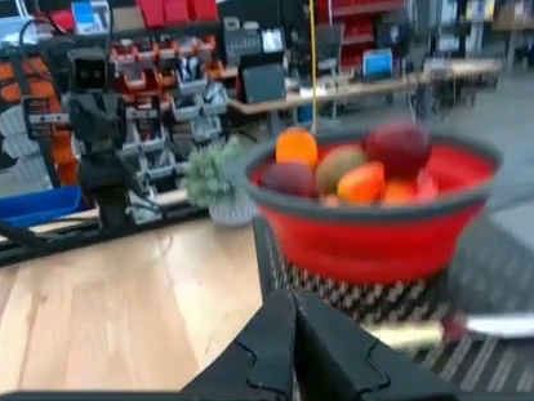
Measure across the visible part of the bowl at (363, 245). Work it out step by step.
Actual size: about 13.9 cm
Opposite edges: (262, 213), (483, 206)
Apparent size = sqrt((483 - 262)^2 + (213 - 206)^2) = 221 px
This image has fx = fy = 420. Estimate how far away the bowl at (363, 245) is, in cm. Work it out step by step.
Distance from the camera = focal length * actual size / apparent size = 420 * 13.9 / 221 = 26.4 cm
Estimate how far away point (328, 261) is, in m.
0.292
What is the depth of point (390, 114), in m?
4.556
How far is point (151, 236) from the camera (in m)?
0.760
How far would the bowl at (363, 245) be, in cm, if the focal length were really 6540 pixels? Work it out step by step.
Distance from the camera = focal length * actual size / apparent size = 6540 * 13.9 / 221 = 411.3 cm
